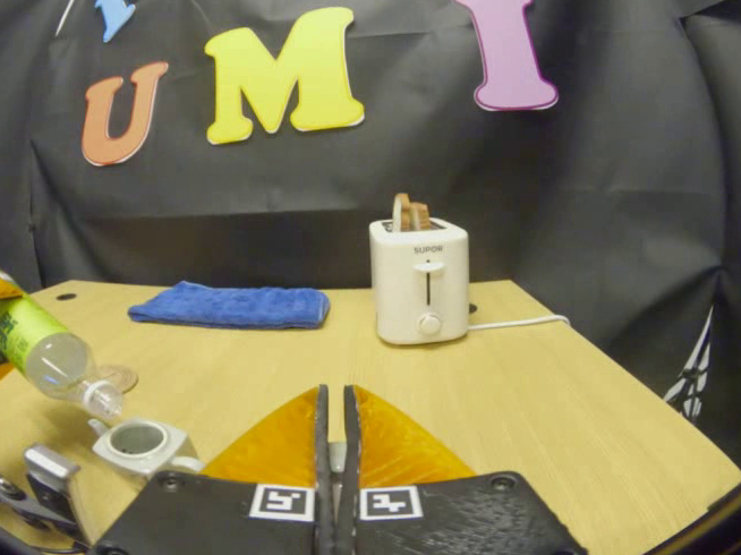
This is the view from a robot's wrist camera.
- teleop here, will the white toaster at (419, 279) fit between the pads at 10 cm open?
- No.
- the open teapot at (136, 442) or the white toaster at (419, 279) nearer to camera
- The open teapot.
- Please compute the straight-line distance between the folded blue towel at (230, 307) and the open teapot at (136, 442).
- Approx. 42.7 cm.
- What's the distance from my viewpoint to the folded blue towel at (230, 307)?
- Approx. 63.4 cm.
